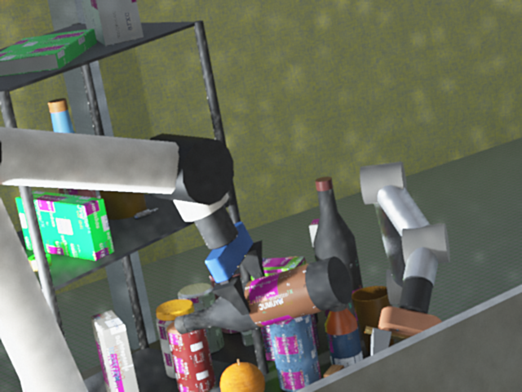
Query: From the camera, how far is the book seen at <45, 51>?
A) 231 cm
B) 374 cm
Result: A
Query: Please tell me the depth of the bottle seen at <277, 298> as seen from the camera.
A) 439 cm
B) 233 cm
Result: B
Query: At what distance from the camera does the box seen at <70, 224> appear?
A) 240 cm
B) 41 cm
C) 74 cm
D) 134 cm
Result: A
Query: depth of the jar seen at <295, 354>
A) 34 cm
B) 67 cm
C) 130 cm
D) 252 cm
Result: D
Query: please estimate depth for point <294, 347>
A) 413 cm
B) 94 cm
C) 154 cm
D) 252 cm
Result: D
